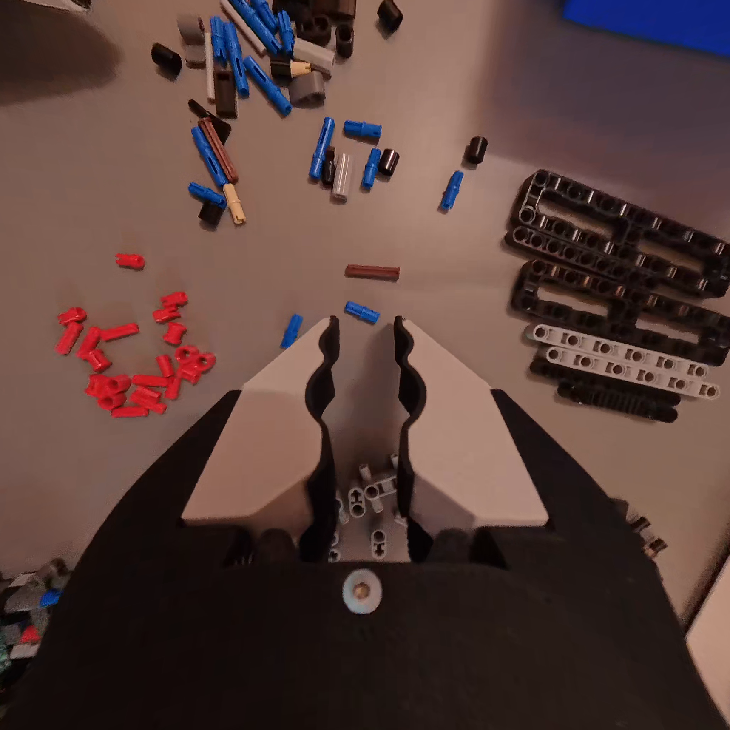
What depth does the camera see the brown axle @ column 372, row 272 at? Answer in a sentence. I'd say 6.0in.
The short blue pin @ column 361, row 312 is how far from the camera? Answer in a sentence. The short blue pin @ column 361, row 312 sits about 6.1in away.
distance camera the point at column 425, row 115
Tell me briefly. Somewhere near 5.7in.
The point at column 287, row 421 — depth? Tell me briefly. About 3.3in.
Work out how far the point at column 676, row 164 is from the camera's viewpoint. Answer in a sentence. The point at column 676, row 164 sits about 6.0in away.
